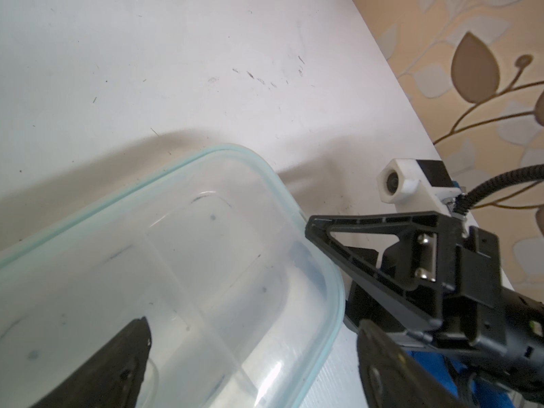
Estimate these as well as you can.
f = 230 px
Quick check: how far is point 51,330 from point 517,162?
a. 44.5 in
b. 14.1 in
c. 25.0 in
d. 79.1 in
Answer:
c
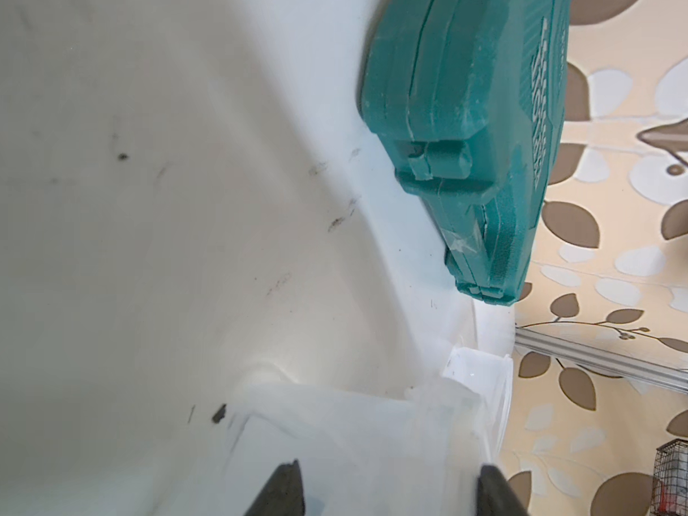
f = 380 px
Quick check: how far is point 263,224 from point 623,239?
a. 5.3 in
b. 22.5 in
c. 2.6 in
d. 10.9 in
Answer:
b
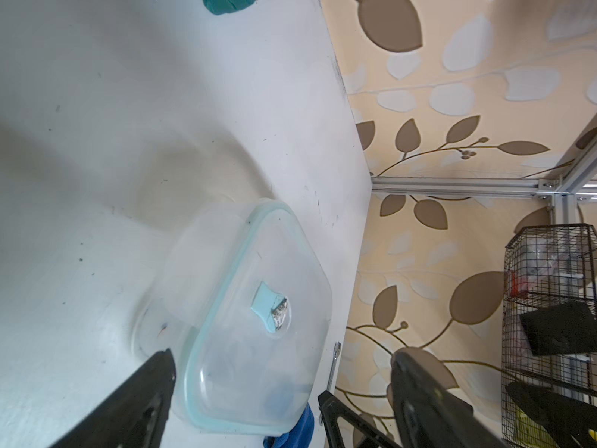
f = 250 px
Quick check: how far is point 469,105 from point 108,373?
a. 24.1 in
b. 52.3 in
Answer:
a
